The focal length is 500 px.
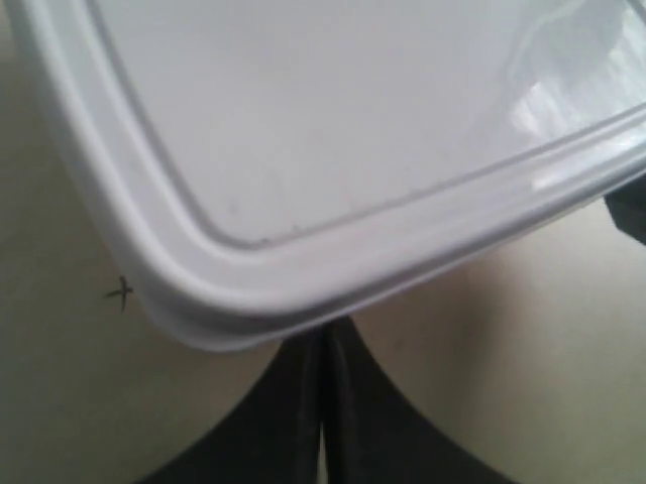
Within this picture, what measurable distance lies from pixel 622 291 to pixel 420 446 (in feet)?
0.514

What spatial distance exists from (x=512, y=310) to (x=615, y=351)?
4.1 centimetres

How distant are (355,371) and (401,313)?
2.94 inches

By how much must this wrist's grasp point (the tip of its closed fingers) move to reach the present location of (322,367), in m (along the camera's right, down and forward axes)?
(-0.001, -0.003, -0.024)

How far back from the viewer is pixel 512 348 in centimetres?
16.7

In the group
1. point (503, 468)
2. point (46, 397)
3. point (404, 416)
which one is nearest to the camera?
point (404, 416)

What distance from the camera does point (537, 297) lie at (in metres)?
0.177

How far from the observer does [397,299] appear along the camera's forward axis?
6.41 inches

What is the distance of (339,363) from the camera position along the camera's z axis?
9.2 cm

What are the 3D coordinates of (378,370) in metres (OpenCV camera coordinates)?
(0.010, 0.027, 0.090)

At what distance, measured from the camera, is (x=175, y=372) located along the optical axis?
0.137 meters

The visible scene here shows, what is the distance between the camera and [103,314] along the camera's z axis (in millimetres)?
138

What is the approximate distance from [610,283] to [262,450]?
16.9 cm

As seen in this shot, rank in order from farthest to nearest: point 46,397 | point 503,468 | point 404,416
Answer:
point 503,468
point 46,397
point 404,416

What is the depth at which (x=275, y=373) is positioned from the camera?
88 millimetres

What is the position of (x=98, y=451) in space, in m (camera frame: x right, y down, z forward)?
(-0.056, 0.058, 0.125)

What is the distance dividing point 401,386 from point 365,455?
0.092 metres

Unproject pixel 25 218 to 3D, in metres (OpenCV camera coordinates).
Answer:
(-0.083, 0.000, 0.142)

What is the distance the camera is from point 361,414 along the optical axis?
0.076m

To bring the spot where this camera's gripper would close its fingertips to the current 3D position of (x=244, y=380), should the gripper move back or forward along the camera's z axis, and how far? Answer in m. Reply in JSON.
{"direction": "forward", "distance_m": 0.021}

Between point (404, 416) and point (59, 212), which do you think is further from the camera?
point (59, 212)

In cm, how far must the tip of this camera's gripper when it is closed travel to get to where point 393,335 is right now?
4.4

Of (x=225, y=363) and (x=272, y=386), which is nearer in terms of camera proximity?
(x=272, y=386)

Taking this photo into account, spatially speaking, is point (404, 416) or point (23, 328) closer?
point (404, 416)

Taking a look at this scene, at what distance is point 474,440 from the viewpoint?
0.498ft

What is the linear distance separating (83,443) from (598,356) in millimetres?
164

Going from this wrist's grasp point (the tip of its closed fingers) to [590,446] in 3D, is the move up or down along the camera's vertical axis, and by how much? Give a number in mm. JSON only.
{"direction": "down", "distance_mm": 41}
